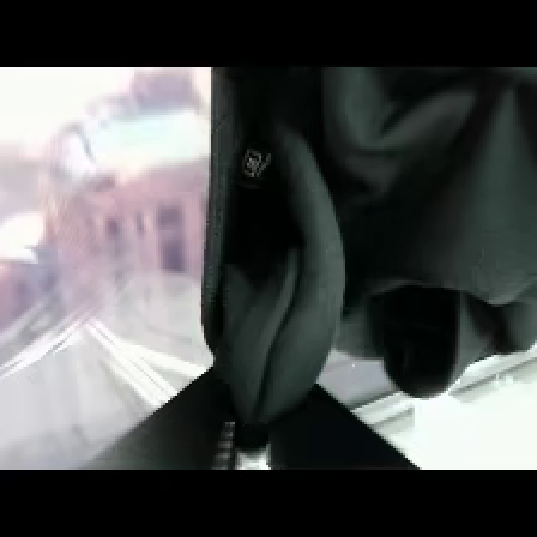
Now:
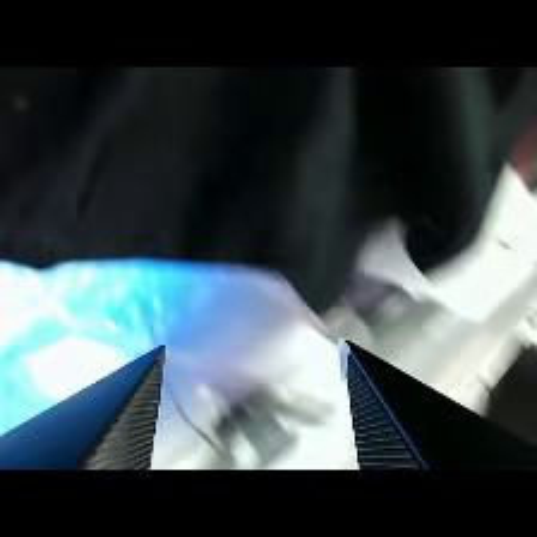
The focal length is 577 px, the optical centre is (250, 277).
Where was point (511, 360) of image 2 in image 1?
out of view
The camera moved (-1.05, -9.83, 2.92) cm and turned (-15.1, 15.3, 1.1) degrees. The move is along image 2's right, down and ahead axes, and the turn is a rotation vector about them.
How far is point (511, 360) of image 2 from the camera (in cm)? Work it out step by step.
Match in image 1: out of view, so can't triangulate
Depth by eye ≈ 56.2 cm
